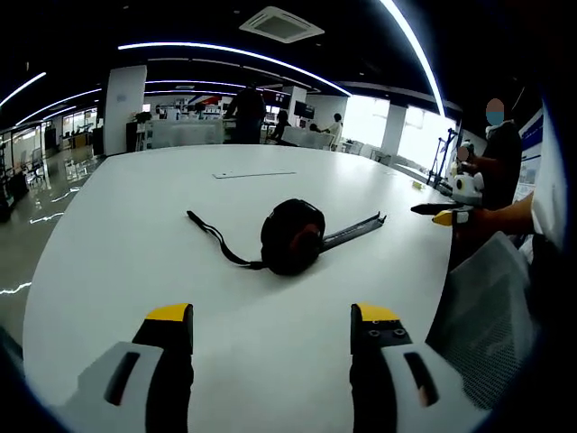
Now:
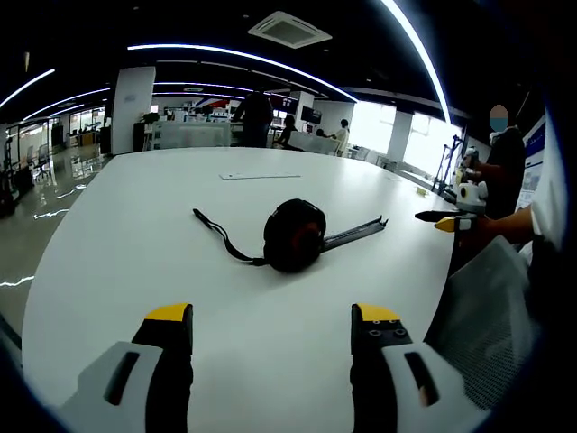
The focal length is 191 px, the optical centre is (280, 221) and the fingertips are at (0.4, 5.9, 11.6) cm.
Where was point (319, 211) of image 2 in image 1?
[318, 211]
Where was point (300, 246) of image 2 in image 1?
[299, 248]
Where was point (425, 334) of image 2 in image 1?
[426, 335]
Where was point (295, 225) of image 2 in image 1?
[293, 227]
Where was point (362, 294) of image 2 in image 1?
[362, 293]
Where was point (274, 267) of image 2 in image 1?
[272, 270]
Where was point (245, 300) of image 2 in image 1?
[244, 306]
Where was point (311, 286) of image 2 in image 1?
[310, 287]
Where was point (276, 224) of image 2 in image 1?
[273, 226]
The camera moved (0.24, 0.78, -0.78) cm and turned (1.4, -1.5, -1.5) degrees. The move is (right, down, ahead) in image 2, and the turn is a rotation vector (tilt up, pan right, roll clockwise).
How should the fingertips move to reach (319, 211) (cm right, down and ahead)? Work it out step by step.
In image 1: (318, 211)
Lens distortion: small
Without the rotation = (318, 211) rotated by (-1.4, 1.5, 1.5) degrees = (323, 217)
Disparity in y = 217 - 211 = 6 px, too small to triangulate
Estimated depth ~ 24.2 cm
Right of the camera = (x - centre x) * depth / focal length = (319 - 280) * 24.2 / 191 = 4.9 cm
Down from the camera = (y - centre y) * depth / focal length = (211 - 221) * 24.2 / 191 = -1.3 cm
From the fingertips = (right, down, depth) - fingertips = (4.9, -1.3, 24.2) - (0.4, 5.9, 11.6) = (4.5, -7.2, 12.6) cm
If I closed now, would that point be between the fingertips? no
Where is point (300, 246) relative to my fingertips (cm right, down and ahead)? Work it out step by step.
In image 1: (299, 248)
Lens distortion: small
Without the rotation = (299, 248) rotated by (-1.4, 1.5, 1.5) degrees = (303, 253)
Disparity in y = 253 - 246 = 7 px, too small to triangulate
Estimated depth ~ 24.5 cm
Right of the camera = (x - centre x) * depth / focal length = (300 - 280) * 24.5 / 191 = 2.6 cm
Down from the camera = (y - centre y) * depth / focal length = (246 - 221) * 24.5 / 191 = 3.2 cm
From the fingertips = (right, down, depth) - fingertips = (2.6, 3.2, 24.5) - (0.4, 5.9, 11.6) = (2.2, -2.7, 12.9) cm
If I closed now, would that point be between the fingertips? no
